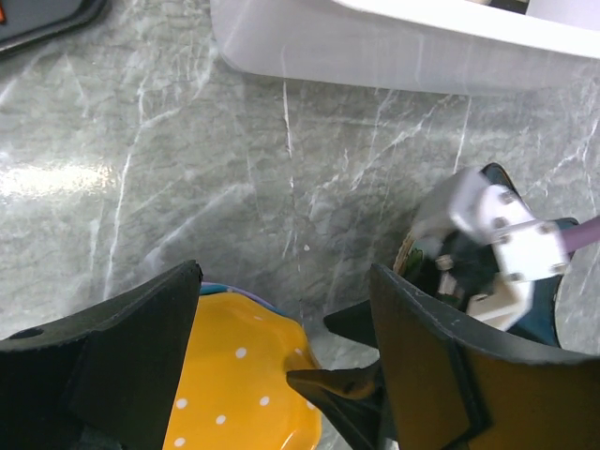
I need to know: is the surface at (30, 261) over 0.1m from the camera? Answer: Yep
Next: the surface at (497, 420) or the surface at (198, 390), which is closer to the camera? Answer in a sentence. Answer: Of the two, the surface at (497, 420) and the surface at (198, 390), the one nearest the camera is the surface at (497, 420).
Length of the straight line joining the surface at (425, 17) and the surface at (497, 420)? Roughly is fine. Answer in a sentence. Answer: The direct distance between the surface at (425, 17) and the surface at (497, 420) works out to 0.14m.
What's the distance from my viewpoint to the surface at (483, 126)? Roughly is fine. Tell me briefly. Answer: Measured from the camera, the surface at (483, 126) is 0.39m away.
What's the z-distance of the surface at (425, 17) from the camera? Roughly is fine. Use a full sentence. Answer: The camera's distance to the surface at (425, 17) comes out to 0.14m.
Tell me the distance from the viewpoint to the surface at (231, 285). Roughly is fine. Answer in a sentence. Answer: Along the camera's viewing axis, the surface at (231, 285) is 0.29m out.
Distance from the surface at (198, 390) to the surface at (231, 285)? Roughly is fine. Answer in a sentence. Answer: Between the surface at (231, 285) and the surface at (198, 390), the distance is 0.08m.
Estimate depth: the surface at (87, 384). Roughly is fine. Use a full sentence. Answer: The camera's distance to the surface at (87, 384) comes out to 0.07m.
